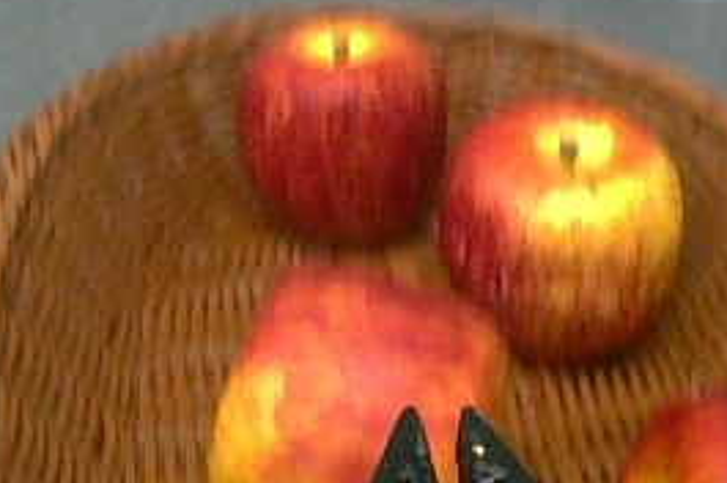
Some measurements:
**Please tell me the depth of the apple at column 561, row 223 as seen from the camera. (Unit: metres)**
0.290 m

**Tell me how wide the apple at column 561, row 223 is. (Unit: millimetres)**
66 mm

